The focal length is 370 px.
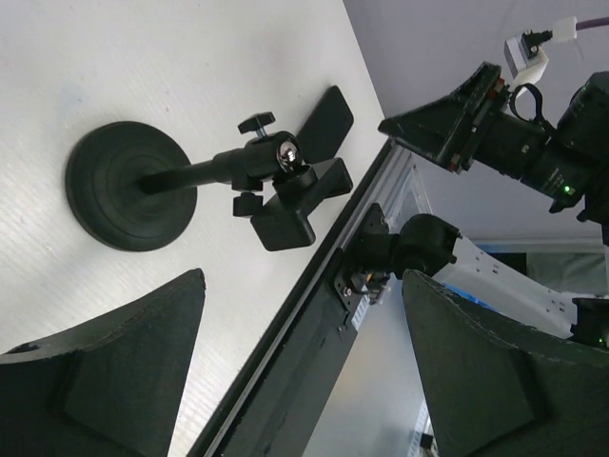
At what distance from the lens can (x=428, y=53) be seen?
654 millimetres

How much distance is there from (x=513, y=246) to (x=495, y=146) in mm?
560

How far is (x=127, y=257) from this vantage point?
0.316m

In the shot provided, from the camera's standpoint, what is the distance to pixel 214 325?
0.385 meters

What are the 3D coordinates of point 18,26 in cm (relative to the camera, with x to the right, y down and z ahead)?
(-20.2, -14.6, 25.9)

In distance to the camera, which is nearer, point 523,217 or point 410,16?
point 410,16

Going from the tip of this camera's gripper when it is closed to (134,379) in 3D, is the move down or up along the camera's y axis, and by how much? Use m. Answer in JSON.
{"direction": "down", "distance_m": 0.018}

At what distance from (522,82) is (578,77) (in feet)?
0.913

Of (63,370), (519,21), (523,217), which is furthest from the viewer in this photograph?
(523,217)

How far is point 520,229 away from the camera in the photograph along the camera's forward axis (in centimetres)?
82.3

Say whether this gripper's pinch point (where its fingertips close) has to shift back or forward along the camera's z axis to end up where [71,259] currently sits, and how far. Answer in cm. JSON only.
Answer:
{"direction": "forward", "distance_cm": 13.2}

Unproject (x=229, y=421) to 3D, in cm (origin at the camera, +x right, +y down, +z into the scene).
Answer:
(-8.3, 20.1, 40.0)

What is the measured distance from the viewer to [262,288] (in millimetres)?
442

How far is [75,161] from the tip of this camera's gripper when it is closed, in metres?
0.226

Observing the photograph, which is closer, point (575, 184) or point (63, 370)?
point (63, 370)

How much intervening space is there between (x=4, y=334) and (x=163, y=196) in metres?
0.148

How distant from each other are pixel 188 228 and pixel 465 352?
317mm

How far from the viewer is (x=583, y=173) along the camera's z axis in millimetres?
353

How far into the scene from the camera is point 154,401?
101 mm

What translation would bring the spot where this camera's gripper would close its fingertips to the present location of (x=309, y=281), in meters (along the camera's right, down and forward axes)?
(0.005, 0.048, 0.370)

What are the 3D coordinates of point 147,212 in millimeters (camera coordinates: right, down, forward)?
(-134, -18, 312)

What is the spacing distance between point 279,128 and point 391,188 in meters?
0.320

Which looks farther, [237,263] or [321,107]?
[321,107]

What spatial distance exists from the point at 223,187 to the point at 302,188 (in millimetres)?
203

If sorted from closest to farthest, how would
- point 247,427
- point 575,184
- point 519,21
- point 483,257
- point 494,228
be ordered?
1. point 575,184
2. point 247,427
3. point 483,257
4. point 519,21
5. point 494,228

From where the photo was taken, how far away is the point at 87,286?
28.9cm

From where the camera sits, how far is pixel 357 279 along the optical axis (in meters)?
0.592
